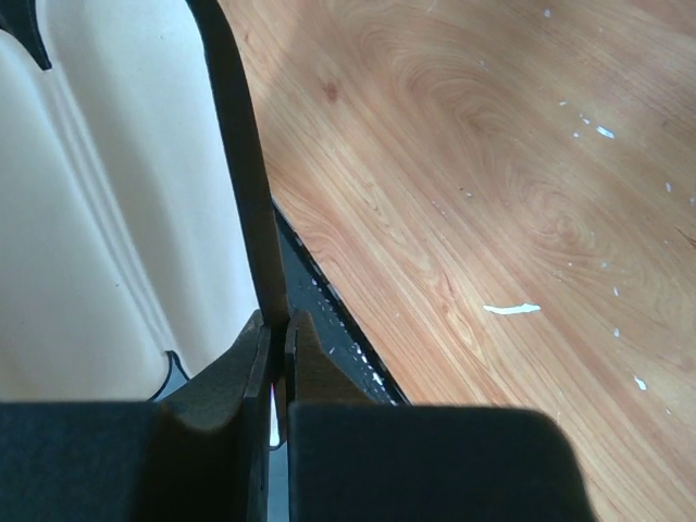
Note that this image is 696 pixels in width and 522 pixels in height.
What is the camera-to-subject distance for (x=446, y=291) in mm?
317

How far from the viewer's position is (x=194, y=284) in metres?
0.169

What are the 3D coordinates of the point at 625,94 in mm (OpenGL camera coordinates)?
(131, 79, -234)

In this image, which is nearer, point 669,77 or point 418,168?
point 669,77

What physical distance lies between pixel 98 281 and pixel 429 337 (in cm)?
22.9

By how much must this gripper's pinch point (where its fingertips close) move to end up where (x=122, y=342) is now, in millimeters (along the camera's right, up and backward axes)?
(-67, -13, -25)

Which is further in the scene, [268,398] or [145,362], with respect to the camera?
[145,362]

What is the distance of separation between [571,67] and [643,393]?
167 mm

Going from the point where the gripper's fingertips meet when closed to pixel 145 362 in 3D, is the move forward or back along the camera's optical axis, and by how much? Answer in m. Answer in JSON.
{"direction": "forward", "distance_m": 0.032}

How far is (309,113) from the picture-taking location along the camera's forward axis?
0.387m

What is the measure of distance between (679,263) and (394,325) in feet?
0.581

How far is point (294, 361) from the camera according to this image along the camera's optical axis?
97 millimetres

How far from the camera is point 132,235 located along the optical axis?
159mm

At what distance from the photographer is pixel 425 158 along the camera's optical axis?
316 millimetres

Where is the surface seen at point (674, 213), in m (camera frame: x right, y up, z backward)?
(0.149, 0.022, -0.228)

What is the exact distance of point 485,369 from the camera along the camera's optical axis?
30.5 cm

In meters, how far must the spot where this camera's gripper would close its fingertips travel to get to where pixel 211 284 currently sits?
0.037

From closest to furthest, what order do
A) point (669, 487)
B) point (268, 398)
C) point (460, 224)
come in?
1. point (268, 398)
2. point (669, 487)
3. point (460, 224)

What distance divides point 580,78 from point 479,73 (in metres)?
0.057

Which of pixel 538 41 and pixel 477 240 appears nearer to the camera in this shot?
pixel 538 41

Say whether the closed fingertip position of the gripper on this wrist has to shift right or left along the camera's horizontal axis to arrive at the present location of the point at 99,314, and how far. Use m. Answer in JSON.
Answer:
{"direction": "left", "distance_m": 0.072}

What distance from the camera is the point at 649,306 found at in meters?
0.239

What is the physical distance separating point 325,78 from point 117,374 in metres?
0.280

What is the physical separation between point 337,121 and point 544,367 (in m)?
0.225

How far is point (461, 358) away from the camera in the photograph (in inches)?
12.41

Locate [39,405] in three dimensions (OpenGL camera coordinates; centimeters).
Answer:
(-2.2, -1.0, -3.2)

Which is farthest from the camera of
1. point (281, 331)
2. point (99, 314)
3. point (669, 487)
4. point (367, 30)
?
point (367, 30)
